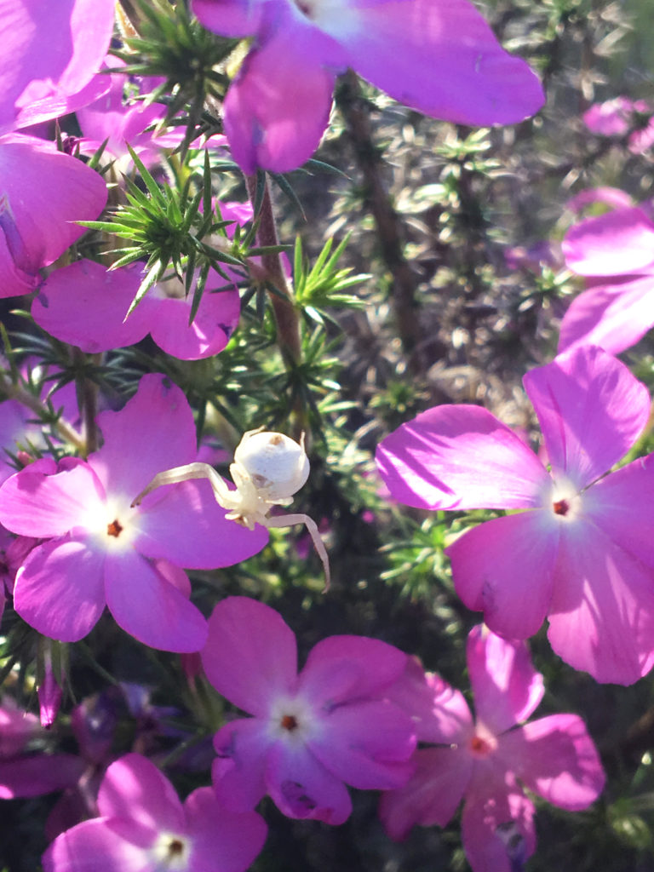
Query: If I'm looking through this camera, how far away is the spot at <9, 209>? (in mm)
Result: 111 millimetres
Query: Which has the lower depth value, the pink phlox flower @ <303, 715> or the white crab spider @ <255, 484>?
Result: The white crab spider
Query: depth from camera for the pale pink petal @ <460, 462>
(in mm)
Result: 127 millimetres
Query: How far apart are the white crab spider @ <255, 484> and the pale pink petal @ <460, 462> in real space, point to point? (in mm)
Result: 26 millimetres
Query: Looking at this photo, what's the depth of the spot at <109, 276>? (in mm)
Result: 121 millimetres
